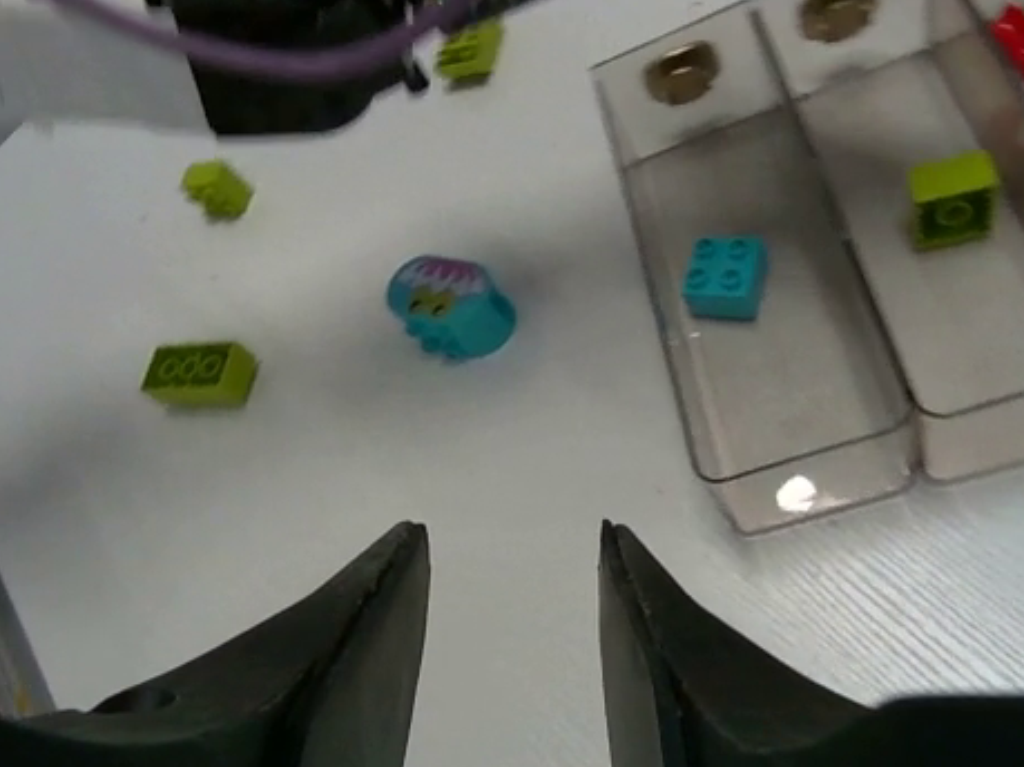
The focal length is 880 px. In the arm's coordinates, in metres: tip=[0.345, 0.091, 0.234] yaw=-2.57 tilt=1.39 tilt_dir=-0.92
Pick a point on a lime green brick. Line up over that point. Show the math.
Lime green brick: at (199, 373)
Spot straight below the gripper: (745, 747)
Gap right in the picture ≈ -0.290 m
Gap up in the picture ≈ 0.219 m
Picture right, in the arm's axes = (cos(yaw), sin(yaw)) = (cos(-2.57), sin(-2.57)) = (-0.841, -0.541)
Picture up, in the arm's axes = (-sin(yaw), cos(yaw)) = (0.541, -0.841)
Move = gap right × picture right + gap up × picture up = -0.290 × (-0.841, -0.541) + 0.219 × (0.541, -0.841) = (0.362, -0.027) m
Target = tip + move = (0.345, 0.091) + (0.362, -0.027) = (0.707, 0.064) m
Distance to move = √(0.362² + (-0.027)²) = 0.363 m
Lined up before moving (within 0.02 m)? 0.363 ≥ 0.02, so no
